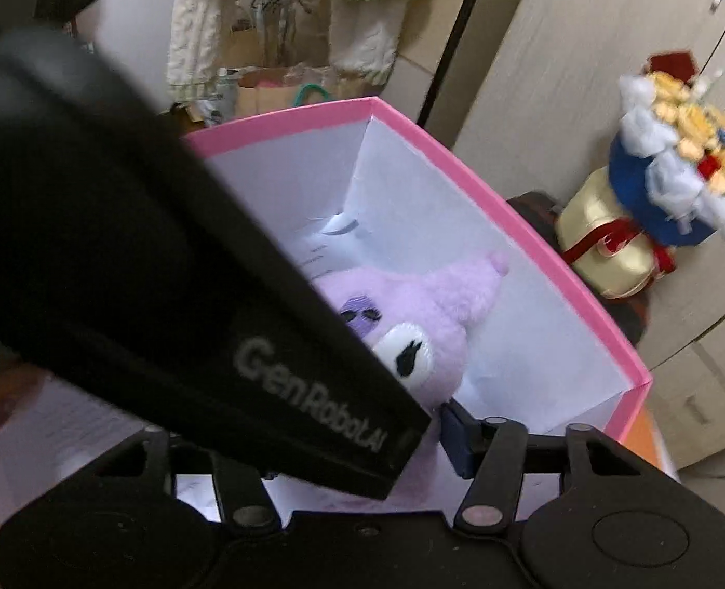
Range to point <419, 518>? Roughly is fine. Depth: 6 cm.
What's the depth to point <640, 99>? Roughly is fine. It's roughly 33 cm from the lens.
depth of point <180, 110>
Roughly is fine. 124 cm or so.
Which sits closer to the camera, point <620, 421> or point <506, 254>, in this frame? Point <620, 421> sits closer.
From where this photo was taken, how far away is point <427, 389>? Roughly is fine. That's 13 cm.
